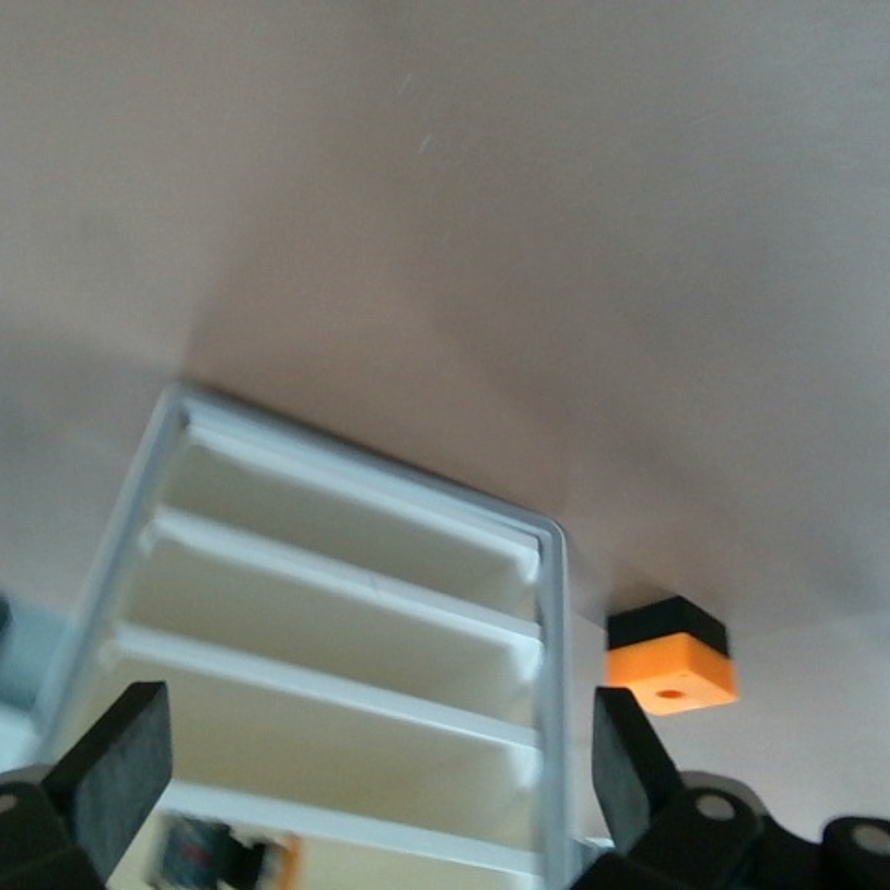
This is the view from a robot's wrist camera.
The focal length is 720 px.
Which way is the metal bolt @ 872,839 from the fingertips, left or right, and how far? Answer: right 7.0 cm
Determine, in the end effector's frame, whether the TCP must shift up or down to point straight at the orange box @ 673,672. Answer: down
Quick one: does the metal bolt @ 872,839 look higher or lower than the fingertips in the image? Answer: lower
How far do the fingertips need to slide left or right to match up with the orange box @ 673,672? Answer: right 20.0 cm
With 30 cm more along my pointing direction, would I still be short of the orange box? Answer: yes
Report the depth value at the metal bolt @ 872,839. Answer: 9.5 cm
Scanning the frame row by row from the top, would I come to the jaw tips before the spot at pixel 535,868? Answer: yes
